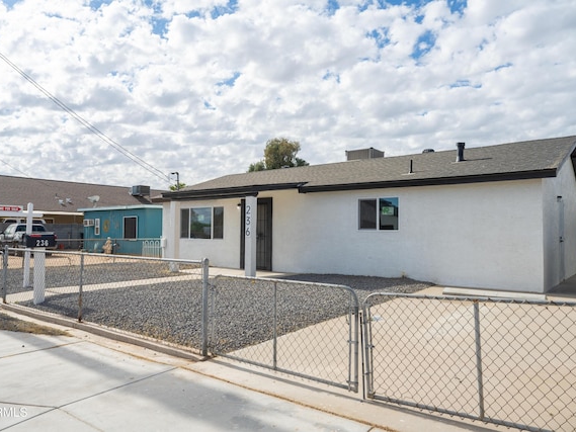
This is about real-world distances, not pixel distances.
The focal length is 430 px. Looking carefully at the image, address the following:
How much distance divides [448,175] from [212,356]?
857 centimetres

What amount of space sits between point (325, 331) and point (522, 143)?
1073cm

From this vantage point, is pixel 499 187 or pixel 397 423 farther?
pixel 499 187

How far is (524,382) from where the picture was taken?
451cm

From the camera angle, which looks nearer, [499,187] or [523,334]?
[523,334]

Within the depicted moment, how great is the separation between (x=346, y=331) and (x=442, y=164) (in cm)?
839

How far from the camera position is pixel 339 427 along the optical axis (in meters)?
3.52

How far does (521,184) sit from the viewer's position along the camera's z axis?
35.2ft

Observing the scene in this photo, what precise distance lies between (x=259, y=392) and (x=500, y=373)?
269cm

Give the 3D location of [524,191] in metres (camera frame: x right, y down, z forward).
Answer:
(5.81, -0.60, 10.68)

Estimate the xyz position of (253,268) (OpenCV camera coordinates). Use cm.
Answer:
(-105, 160, 1300)

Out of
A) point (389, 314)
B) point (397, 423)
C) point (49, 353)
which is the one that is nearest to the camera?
point (397, 423)

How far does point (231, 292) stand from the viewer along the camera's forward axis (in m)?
9.71

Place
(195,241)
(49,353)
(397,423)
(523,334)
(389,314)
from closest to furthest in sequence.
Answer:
1. (397,423)
2. (49,353)
3. (523,334)
4. (389,314)
5. (195,241)

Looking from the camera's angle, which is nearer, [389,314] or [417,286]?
[389,314]

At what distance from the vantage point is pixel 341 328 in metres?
6.77

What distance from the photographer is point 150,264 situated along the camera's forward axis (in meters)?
16.6

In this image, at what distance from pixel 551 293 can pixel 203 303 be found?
922 cm

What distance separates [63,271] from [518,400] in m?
14.8

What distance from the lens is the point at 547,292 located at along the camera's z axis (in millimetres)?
10772

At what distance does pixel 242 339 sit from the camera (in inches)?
238

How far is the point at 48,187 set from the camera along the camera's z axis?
37.7m

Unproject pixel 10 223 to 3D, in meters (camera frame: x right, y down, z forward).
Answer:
(-18.96, 0.49, 28.94)
